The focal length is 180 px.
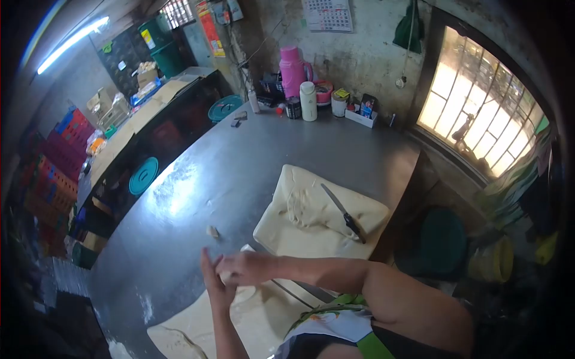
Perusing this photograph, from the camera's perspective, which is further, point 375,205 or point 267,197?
point 267,197

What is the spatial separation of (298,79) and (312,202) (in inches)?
29.73

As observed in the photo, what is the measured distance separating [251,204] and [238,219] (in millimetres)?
89

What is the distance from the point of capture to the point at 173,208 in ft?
2.813

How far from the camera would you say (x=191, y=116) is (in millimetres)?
2017

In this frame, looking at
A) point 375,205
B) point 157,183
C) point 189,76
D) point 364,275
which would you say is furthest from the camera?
point 189,76

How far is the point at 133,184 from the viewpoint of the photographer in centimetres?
144.6

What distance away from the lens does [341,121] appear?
3.395ft

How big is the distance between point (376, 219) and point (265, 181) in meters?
0.526

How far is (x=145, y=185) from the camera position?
1.395 meters

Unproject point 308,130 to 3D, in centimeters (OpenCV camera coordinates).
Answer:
(15.7, -30.6, 104.5)

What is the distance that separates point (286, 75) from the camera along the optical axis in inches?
37.75

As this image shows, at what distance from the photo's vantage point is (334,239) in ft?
2.137

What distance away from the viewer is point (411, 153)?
858 millimetres

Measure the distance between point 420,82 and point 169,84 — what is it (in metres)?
2.558

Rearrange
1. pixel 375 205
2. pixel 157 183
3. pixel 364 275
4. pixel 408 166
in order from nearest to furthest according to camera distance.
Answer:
pixel 364 275
pixel 375 205
pixel 408 166
pixel 157 183

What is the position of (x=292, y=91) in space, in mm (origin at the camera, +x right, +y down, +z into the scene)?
(65, -556, 1031)

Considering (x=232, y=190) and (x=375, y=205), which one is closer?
(x=375, y=205)

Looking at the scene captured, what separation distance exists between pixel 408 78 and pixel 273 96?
2.913 feet

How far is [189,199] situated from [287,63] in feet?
2.977

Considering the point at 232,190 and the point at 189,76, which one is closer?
the point at 232,190

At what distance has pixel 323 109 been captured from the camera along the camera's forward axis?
104.3 centimetres

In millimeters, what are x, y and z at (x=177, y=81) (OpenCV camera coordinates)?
(-1304, -1254, 1765)
